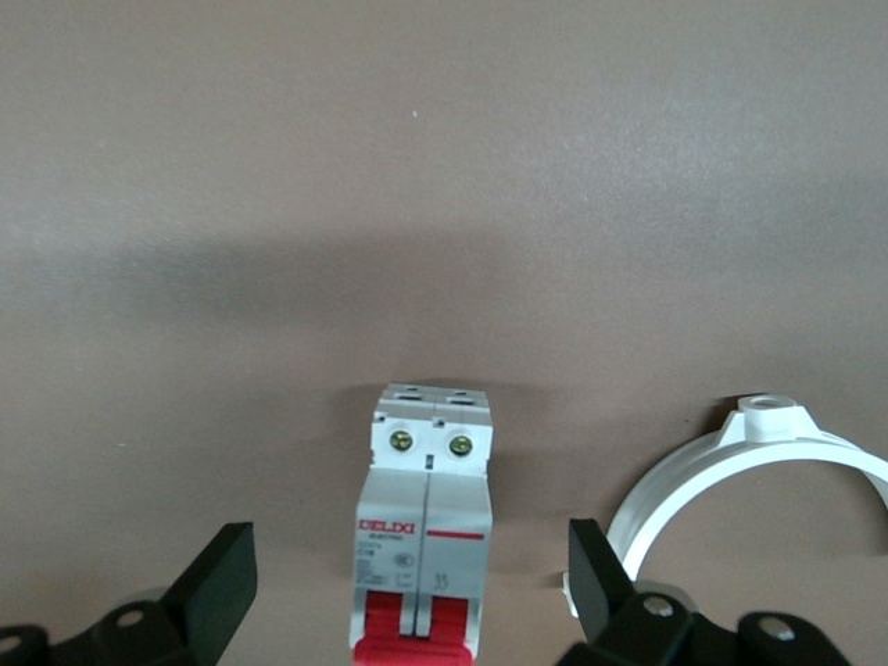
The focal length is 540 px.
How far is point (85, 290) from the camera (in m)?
0.196
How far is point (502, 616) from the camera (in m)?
0.220
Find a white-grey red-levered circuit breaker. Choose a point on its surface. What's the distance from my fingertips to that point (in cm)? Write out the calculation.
Where the fingertips would meet: pixel (411, 530), depth ~ 16.4 cm
White-grey red-levered circuit breaker: pixel (426, 534), depth ~ 14.4 cm
Forward = object depth - fingertip depth = 14.4 - 16.4 = -2.0 cm
Right of the fingertips ~ 0.5 cm
Down from the fingertips ~ -0.6 cm
Total distance = sqrt(forward**2 + right**2 + down**2) = sqrt((-2.0)**2 + 0.5**2 + (-0.6)**2) = 2.1 cm
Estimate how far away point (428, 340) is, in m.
0.197
